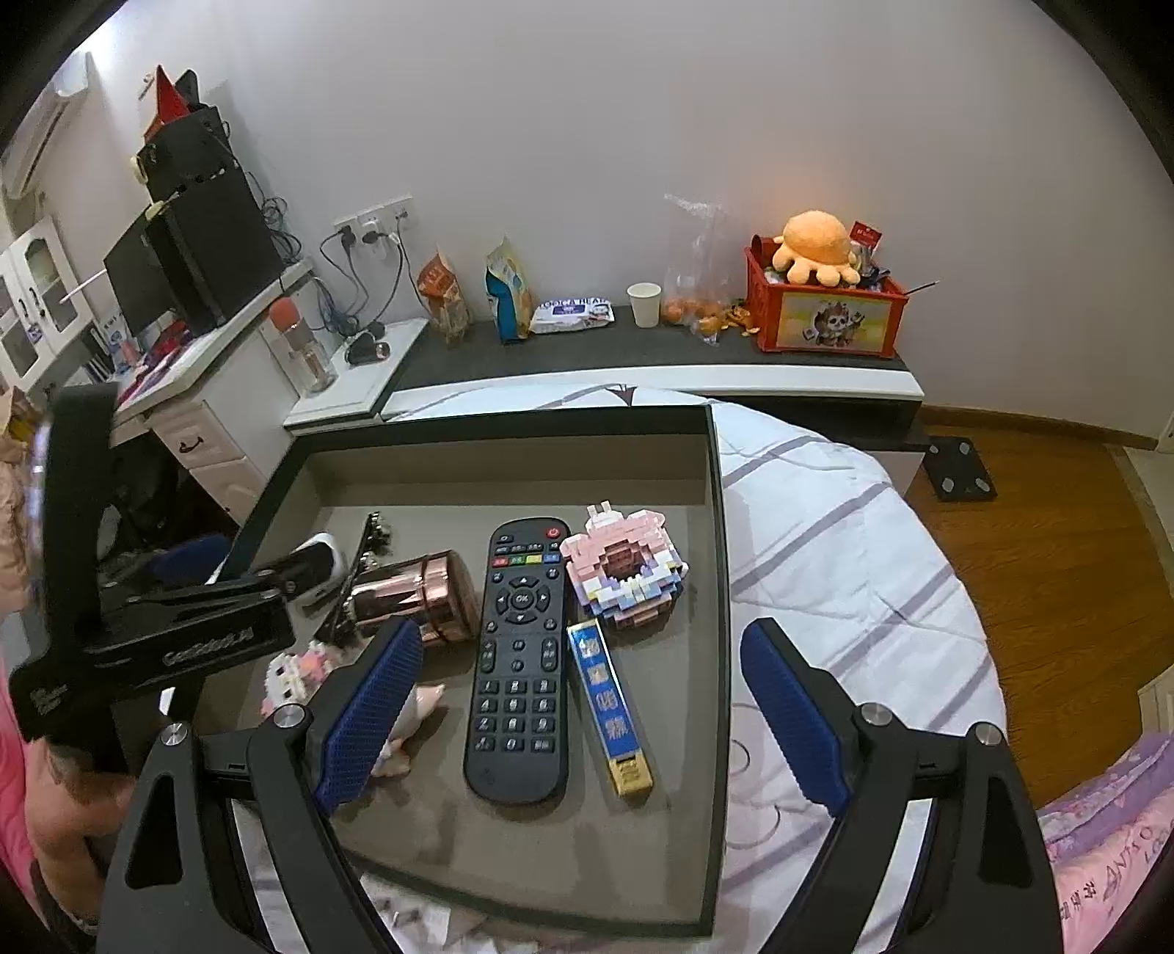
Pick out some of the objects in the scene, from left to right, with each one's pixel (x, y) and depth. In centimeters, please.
1. pink plush toy: [290, 678], 19.0 cm
2. clear plastic bottle: [315, 370], 95.5 cm
3. rose gold metal cup: [436, 591], 19.2 cm
4. blue snack bag: [511, 299], 91.9 cm
5. black remote control: [516, 754], 16.5 cm
6. white wet wipes pack: [556, 315], 99.8 cm
7. gray tray with black rim: [590, 858], 14.7 cm
8. pink building block toy: [628, 571], 21.0 cm
9. blue and gold box: [630, 773], 15.2 cm
10. white paper cup: [645, 298], 90.3 cm
11. red storage box: [788, 317], 78.0 cm
12. orange octopus plush: [810, 241], 68.6 cm

